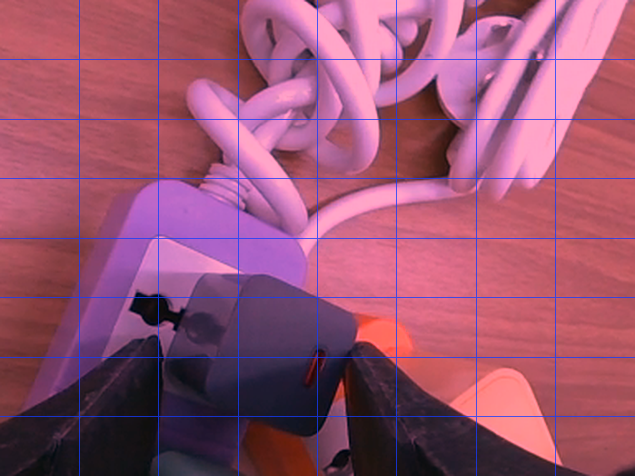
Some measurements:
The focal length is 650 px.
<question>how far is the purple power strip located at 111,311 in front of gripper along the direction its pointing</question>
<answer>Counting only the direction the gripper points, the purple power strip located at 111,311 is ahead of the jaw tips by 0.5 cm.</answer>
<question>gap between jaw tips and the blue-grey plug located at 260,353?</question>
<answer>Straight-line range from the fingertips to the blue-grey plug located at 260,353: 1.9 cm.</answer>
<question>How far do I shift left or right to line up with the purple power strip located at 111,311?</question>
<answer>In the left-right direction, the purple power strip located at 111,311 is displaced from the claw by 3.1 cm left.</answer>
